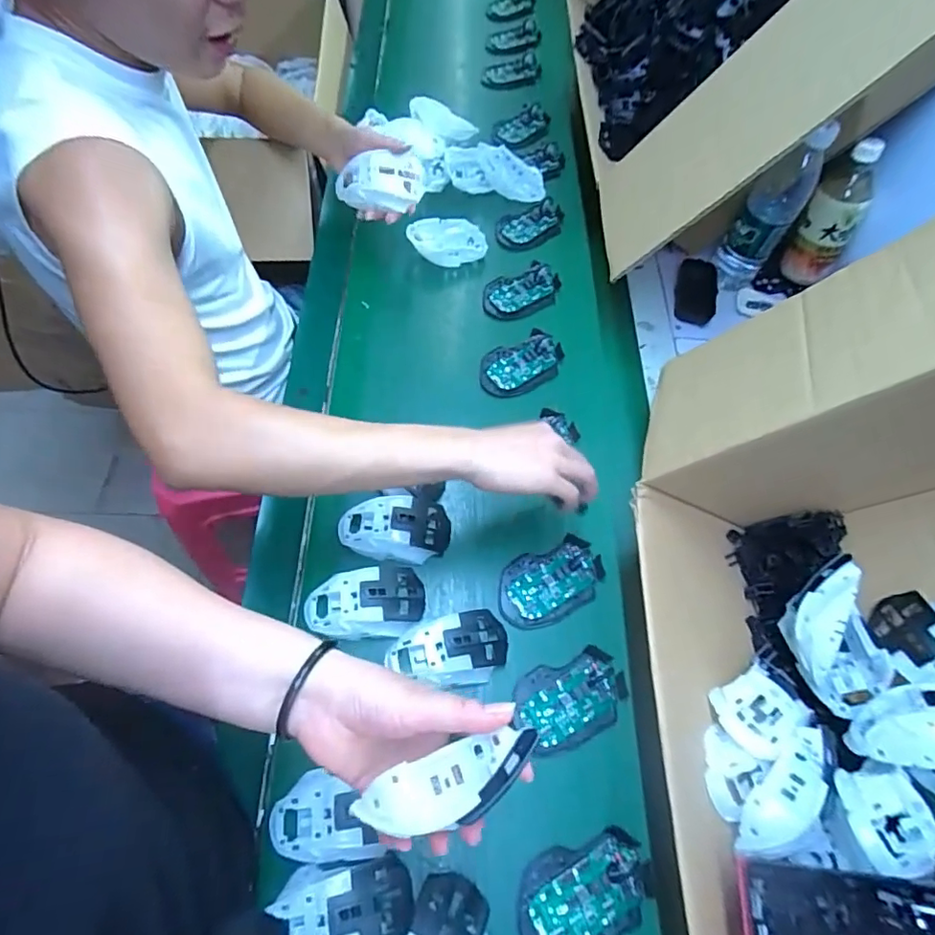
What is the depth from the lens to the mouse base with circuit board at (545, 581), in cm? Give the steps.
Edge pixels: (499, 607), (602, 560)
Real size parallel to the image plane: about 11.8 cm
Apparent size = sqrt((602 - 499)^2 + (607 - 560)^2) = 113 px
Focal length: about 550 px
Distance = focal length * real size / apparent size = 550 * 11.8 / 113 = 57.4 cm
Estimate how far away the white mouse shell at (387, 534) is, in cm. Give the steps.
Edge pixels: (339, 521), (451, 536)
Real size parallel to the image plane: about 11.9 cm
Apparent size = sqrt((451 - 339)^2 + (536 - 521)^2) = 113 px
Distance = focal length * real size / apparent size = 550 * 11.9 / 113 = 57.9 cm
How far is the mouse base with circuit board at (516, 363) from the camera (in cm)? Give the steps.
Edge pixels: (480, 385), (561, 346)
Real size parallel to the image plane: about 11.4 cm
Apparent size = sqrt((561 - 480)^2 + (385 - 346)^2) = 90 px
Distance = focal length * real size / apparent size = 550 * 11.4 / 90 = 69.7 cm
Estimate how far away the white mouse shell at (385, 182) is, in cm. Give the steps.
Edge pixels: (335, 182), (424, 182)
Real size parallel to the image plane: about 11.3 cm
Apparent size = 424 - 335 = 89 px
Distance = focal length * real size / apparent size = 550 * 11.3 / 89 = 69.8 cm
